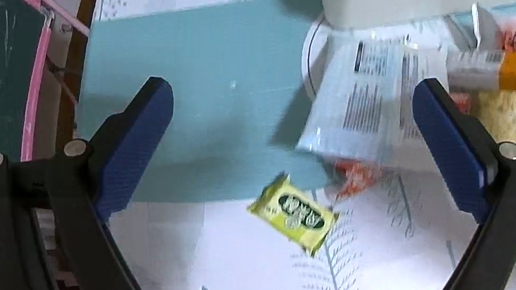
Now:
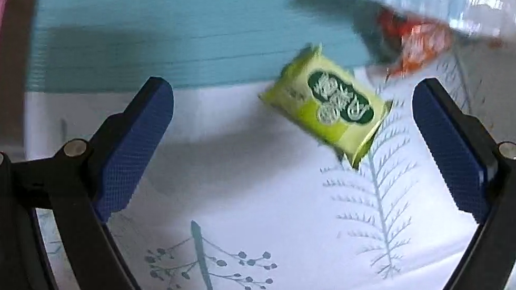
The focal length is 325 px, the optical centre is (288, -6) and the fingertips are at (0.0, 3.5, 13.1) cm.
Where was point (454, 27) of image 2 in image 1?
[384, 166]
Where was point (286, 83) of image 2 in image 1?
[264, 200]
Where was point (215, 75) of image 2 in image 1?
[213, 193]
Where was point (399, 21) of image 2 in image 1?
[344, 160]
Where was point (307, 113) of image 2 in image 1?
[278, 221]
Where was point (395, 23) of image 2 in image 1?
[341, 161]
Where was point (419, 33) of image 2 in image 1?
[359, 168]
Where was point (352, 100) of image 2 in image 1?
[309, 213]
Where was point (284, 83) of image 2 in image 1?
[262, 200]
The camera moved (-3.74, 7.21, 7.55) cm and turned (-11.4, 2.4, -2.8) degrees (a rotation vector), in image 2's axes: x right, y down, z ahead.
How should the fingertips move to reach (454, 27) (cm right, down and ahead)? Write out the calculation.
In image 1: (384, 166)
Lens distortion: large, but it has little effect on this depth
Without the rotation = (384, 166) rotated by (11.4, -2.4, 2.8) degrees = (356, 93)
Shift in x = 356 - 454 = -98 px
Pixels from centre = 356 - 288 = 68 px
Depth = (focal length * move right - pixels from centre * move ahead) / shift = (325 * (-3.74) - 68 * 7.55) / (-98) = (-1215.5 - 513.4) / (-98) = -1728.9 / (-98) = 17.6 cm
Right of the camera: about 9.9 cm
Down from the camera: about 2.0 cm
From the fingertips = (right, down, depth) - fingertips = (9.9, 2.0, 17.6) - (0.0, 3.5, 13.1) = (9.9, -1.5, 4.5) cm
Between the fingers? no
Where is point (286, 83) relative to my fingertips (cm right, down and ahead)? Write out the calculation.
In image 1: (264, 200)
Lens distortion: too large to triangulate
Depth by eye: about 18.4 cm
Right of the camera: about -0.2 cm
Down from the camera: about 5.2 cm
From the fingertips = (right, down, depth) - fingertips = (-0.2, 5.2, 18.4) - (0.0, 3.5, 13.1) = (-0.2, 1.7, 5.3) cm
Between the fingers? no
